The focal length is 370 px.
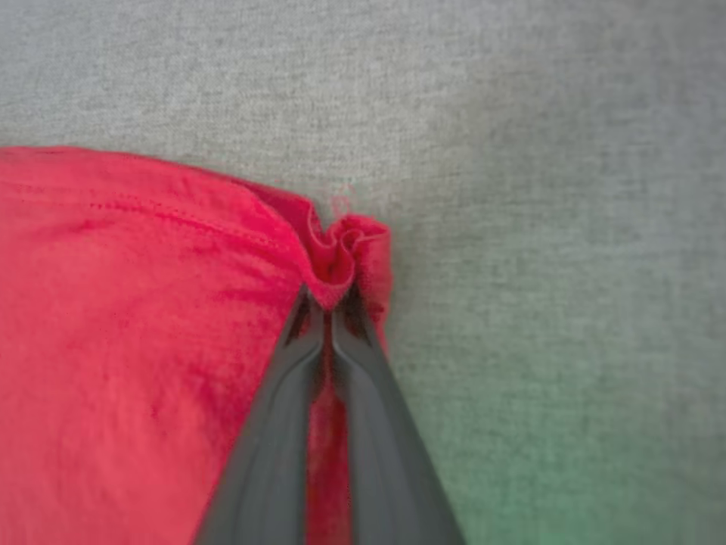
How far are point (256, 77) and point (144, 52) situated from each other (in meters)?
0.047

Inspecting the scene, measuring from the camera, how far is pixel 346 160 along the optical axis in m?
0.108

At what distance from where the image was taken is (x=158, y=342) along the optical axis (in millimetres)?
101

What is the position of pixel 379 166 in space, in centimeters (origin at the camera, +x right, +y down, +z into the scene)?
(0.4, -3.0, 10.7)

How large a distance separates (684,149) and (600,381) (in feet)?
0.198

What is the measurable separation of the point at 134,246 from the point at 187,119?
0.151 feet

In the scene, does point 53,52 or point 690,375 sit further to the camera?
point 53,52

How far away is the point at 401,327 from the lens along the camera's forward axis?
0.338 ft

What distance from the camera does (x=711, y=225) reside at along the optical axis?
93mm

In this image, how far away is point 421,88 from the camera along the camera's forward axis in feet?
0.348

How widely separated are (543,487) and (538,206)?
72mm

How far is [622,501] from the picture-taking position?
0.310ft

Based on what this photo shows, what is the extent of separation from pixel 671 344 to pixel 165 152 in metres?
0.153

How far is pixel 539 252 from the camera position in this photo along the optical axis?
0.100 m

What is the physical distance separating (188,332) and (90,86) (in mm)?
103

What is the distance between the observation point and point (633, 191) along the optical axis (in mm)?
97

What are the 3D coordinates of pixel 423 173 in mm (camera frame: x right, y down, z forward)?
(17, -28, 105)

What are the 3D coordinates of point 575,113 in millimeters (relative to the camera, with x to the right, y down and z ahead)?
(55, -41, 100)

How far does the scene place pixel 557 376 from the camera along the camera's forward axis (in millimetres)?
98

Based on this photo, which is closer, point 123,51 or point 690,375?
point 690,375
